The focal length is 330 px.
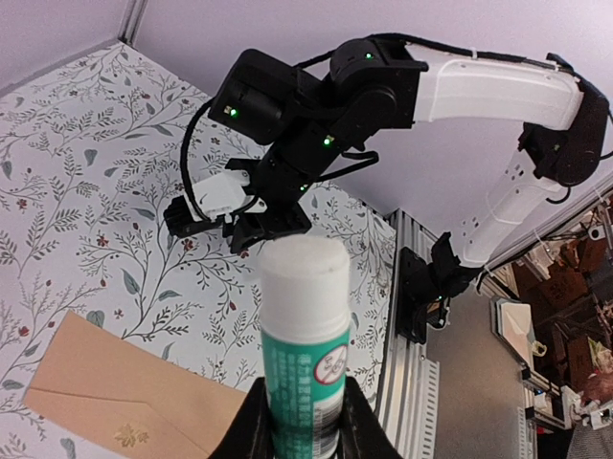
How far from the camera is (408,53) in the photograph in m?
0.231

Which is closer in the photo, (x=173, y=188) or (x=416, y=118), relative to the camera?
(x=416, y=118)

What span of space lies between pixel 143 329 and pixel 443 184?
625 mm

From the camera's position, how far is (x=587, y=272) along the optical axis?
2859 mm

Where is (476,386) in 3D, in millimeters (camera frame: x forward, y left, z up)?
(530, -342, -321)

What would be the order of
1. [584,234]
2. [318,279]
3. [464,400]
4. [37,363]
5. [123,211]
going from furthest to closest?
1. [584,234]
2. [464,400]
3. [123,211]
4. [37,363]
5. [318,279]

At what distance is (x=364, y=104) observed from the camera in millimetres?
230

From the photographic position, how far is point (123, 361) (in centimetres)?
26.7

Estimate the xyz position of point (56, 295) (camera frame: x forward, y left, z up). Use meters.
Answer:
(0.261, 0.250, -0.072)

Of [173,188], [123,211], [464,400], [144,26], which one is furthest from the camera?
[144,26]

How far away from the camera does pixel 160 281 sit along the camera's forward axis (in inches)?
13.33

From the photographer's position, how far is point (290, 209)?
34.3 cm

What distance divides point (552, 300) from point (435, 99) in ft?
14.515

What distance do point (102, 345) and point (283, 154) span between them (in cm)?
25.8

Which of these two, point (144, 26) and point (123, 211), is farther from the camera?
point (144, 26)

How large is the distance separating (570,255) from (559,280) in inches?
14.76

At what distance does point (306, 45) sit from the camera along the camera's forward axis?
20.77 inches

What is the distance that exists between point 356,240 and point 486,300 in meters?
0.439

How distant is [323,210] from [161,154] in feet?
0.936

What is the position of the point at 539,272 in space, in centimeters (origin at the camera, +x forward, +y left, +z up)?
(109.4, -97.0, -19.4)

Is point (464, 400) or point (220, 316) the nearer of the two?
point (220, 316)

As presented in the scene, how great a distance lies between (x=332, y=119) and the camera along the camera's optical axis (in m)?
0.248

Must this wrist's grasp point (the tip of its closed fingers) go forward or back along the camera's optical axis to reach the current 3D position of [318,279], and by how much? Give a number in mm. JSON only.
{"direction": "back", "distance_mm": 39}

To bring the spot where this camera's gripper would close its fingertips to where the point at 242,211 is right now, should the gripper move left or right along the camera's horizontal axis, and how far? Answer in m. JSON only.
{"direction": "left", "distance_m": 0.057}

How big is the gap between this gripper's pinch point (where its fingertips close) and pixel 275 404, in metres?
0.030

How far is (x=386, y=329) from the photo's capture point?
0.496 meters

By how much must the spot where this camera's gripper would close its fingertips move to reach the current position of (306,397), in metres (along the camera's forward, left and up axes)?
(-0.031, 0.000, 0.015)
